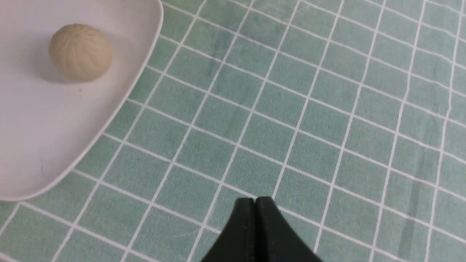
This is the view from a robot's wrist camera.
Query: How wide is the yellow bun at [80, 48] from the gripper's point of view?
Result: About 5.1 cm, judging by the image.
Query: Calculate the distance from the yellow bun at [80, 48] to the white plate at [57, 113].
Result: Best guess: 6.5 cm.
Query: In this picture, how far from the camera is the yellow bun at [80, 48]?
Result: Approximately 28.7 cm.
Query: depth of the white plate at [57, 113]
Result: Looks like 30.5 cm.
